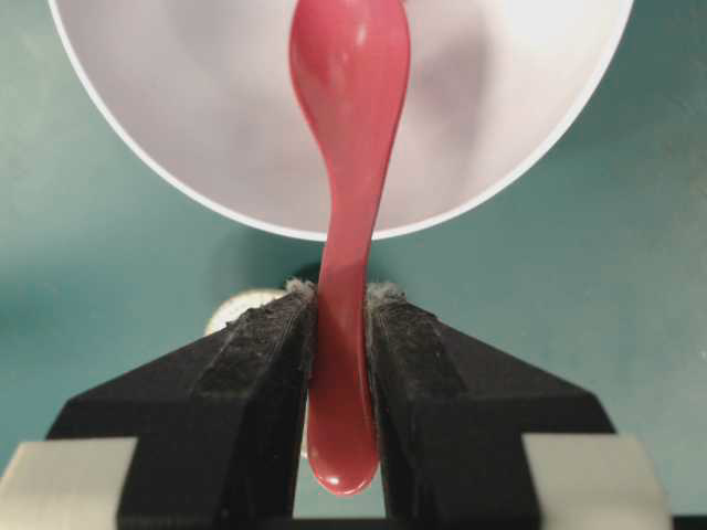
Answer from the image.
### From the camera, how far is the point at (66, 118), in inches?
approx. 11.3in

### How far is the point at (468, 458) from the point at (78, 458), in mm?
approx. 41mm

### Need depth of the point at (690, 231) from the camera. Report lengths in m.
approx. 0.255m

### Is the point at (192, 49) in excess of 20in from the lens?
no

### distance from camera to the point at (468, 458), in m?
approx. 0.076m

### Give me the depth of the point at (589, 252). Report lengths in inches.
approx. 10.5in

